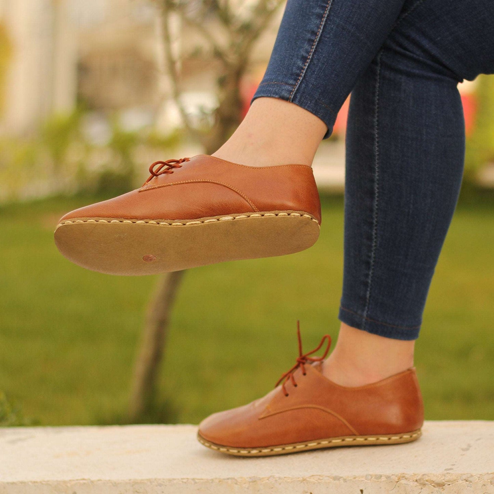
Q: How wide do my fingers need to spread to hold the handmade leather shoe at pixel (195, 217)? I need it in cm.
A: 9.9
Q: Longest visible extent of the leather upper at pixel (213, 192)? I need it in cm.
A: 23.9
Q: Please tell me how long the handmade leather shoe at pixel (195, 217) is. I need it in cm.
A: 24.8
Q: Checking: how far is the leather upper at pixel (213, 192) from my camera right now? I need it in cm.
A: 88.9
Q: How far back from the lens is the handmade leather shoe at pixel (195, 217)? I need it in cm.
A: 88.0
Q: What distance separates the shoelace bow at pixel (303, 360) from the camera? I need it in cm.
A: 99.5
